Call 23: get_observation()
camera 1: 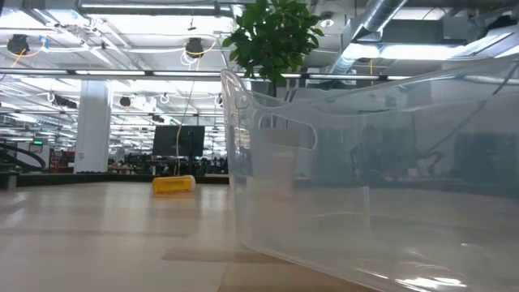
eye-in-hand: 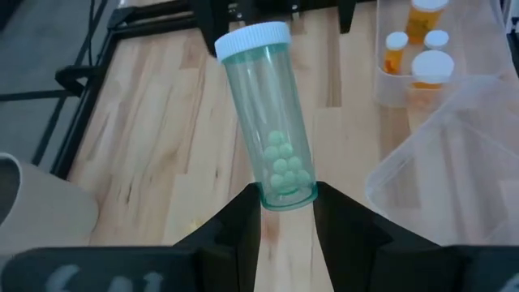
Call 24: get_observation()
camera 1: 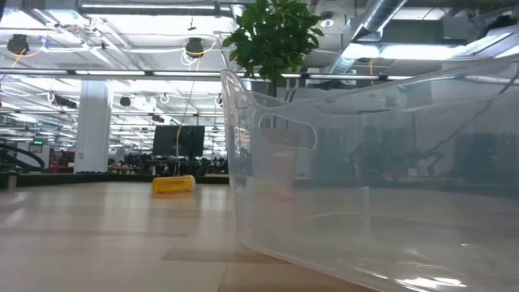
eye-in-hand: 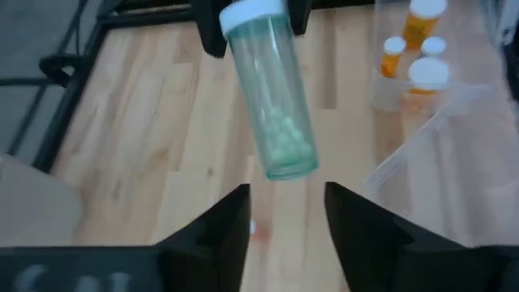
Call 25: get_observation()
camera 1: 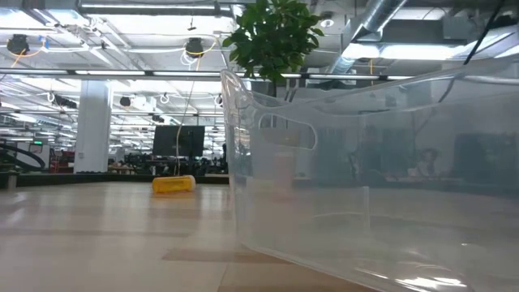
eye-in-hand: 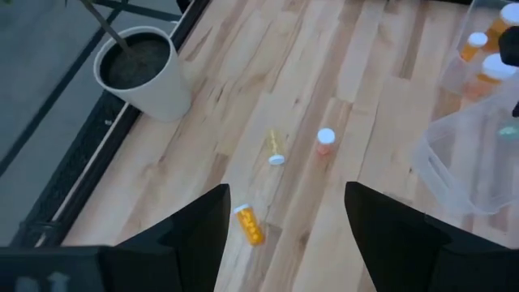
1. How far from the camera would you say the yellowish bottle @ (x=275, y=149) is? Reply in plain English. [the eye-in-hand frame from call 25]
The camera's distance to the yellowish bottle @ (x=275, y=149) comes out to 0.478 m.
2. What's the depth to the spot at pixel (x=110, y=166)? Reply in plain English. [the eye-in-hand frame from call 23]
Along the camera's viewing axis, the spot at pixel (x=110, y=166) is 0.471 m out.
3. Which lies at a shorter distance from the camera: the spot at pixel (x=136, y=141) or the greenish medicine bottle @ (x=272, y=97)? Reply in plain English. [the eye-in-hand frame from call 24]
In the depth comparison of the spot at pixel (x=136, y=141) and the greenish medicine bottle @ (x=272, y=97), the closer one is the greenish medicine bottle @ (x=272, y=97).
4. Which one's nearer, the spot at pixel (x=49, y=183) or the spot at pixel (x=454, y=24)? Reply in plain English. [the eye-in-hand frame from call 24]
Comparing how far the spot at pixel (x=49, y=183) and the spot at pixel (x=454, y=24) are from the camera, the nearer is the spot at pixel (x=49, y=183).
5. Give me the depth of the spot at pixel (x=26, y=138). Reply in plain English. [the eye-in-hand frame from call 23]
Looking through the camera, the spot at pixel (x=26, y=138) is about 1.860 m away.
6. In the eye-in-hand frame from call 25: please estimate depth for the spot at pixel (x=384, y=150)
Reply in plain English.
In camera coordinates, the spot at pixel (x=384, y=150) has a depth of 0.456 m.
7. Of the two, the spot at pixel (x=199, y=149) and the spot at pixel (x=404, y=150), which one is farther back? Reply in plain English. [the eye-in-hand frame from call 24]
Of the two, the spot at pixel (x=199, y=149) and the spot at pixel (x=404, y=150), the farther is the spot at pixel (x=199, y=149).
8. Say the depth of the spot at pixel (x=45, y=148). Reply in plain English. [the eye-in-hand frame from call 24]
The range from the camera to the spot at pixel (x=45, y=148) is 0.463 m.
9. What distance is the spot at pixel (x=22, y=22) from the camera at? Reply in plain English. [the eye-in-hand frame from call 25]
Looking through the camera, the spot at pixel (x=22, y=22) is about 2.069 m away.
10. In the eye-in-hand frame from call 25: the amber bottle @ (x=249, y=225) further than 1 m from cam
Nope.
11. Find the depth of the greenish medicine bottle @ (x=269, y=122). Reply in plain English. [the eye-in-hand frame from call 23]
The greenish medicine bottle @ (x=269, y=122) lies at roughly 0.092 m from the camera.
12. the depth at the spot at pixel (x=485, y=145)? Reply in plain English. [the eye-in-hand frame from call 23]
The estimated depth of the spot at pixel (x=485, y=145) from the camera is 0.332 m.
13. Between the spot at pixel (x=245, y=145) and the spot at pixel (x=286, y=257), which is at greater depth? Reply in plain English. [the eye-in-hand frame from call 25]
Between the spot at pixel (x=245, y=145) and the spot at pixel (x=286, y=257), the one lying at greater depth is the spot at pixel (x=245, y=145).
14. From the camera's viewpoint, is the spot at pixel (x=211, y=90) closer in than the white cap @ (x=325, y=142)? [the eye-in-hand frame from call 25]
Nope.
